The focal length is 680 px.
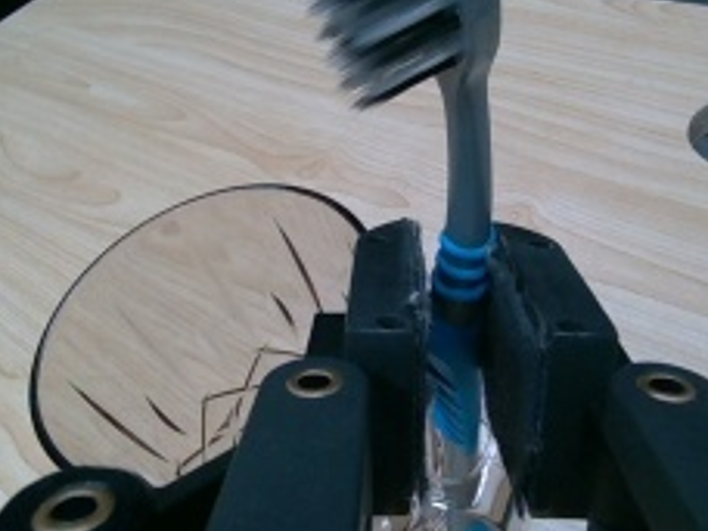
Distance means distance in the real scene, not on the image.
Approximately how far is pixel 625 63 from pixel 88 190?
282 mm

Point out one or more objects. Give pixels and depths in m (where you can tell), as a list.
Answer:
- cup (175, 336): 0.185 m
- toothbrush (454, 166)

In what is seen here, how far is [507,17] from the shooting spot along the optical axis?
366 mm

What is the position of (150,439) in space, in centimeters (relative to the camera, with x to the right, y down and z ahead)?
(-5.2, 4.4, 17.7)

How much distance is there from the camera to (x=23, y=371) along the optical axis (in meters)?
0.29

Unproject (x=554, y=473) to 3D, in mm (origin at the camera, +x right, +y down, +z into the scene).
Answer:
(24, 25, 79)

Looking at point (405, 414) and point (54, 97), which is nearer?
point (405, 414)

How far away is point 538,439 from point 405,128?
10.48 inches

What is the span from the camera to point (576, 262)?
0.814ft

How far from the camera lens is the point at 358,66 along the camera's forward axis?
7.4 centimetres

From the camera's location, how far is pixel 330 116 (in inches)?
13.83

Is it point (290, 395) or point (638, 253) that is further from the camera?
point (638, 253)

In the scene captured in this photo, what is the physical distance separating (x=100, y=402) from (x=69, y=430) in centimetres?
1.8

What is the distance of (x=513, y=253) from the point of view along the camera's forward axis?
0.09 m

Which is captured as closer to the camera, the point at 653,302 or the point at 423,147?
the point at 653,302

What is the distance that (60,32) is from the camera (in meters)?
0.51

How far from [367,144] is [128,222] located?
123 mm

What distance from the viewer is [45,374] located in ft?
0.48
